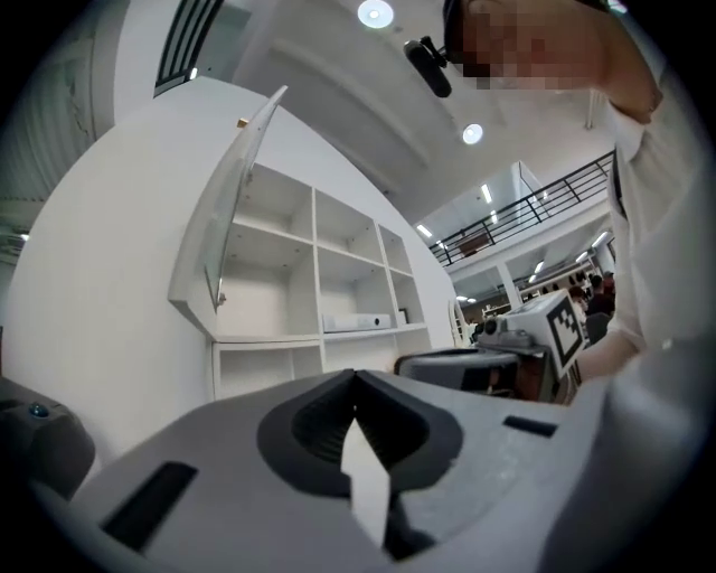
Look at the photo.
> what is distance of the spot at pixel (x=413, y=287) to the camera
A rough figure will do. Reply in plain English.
I'd estimate 1.0m.
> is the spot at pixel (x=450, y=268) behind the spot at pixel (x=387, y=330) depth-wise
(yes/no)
yes
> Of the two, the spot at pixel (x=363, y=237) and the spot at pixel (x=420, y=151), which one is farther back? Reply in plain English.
The spot at pixel (x=420, y=151) is deeper.
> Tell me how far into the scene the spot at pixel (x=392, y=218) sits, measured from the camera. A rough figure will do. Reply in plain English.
Depth: 1.8m.
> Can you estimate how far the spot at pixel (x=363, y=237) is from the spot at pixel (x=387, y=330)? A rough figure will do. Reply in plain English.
0.6m or so.
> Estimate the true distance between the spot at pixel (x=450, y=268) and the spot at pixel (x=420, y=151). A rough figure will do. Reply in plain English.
3.5m
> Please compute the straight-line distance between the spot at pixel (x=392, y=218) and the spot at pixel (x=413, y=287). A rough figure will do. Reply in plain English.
The distance is about 1.1m.
